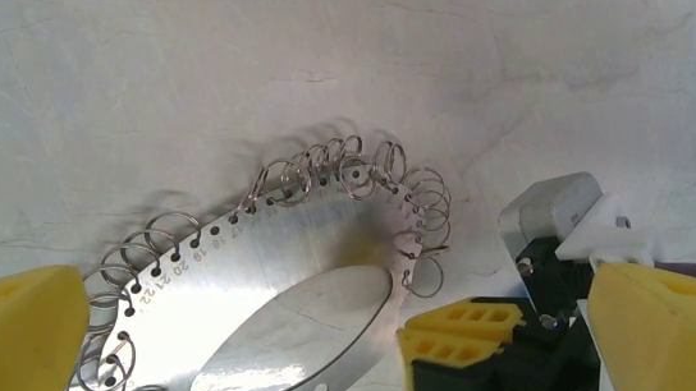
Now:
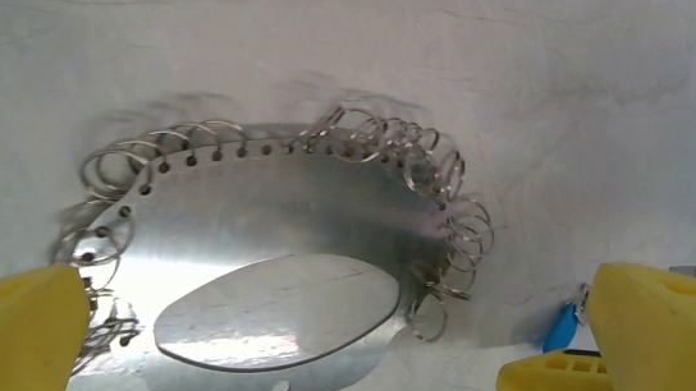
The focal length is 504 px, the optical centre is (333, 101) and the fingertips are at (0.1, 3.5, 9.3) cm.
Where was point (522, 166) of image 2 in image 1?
[480, 145]
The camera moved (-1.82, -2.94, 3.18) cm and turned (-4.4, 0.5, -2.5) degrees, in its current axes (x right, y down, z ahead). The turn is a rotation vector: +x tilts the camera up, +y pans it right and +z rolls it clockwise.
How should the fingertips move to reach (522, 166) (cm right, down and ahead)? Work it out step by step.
Match in image 1: (480, 145)
Lens distortion: small
Corrected for the turn = (480, 145) rotated by (4.4, -0.5, 2.5) degrees = (473, 112)
Shift in y = 112 - 166 = -54 px
Pixels from centre = 112 - 101 = 11 px
Depth = (focal length * move down - pixels from centre * move ahead) / shift = (504 * (-2.94) - 11 * 3.18) / (-54) = (-1481.76 - 34.98) / (-54) = -1516.74 / (-54) = 28.1 cm
Right of the camera = (x - centre x) * depth / focal length = (522 - 333) * 28.1 / 504 = 10.5 cm
Down from the camera = (y - centre y) * depth / focal length = (166 - 101) * 28.1 / 504 = 3.6 cm
Offset = (right, down, depth) - fingertips = (10.5, 3.6, 28.1) - (0.1, 3.5, 9.3) = (10.4, 0.1, 18.8) cm
Would the fingertips close on that exact spot? no
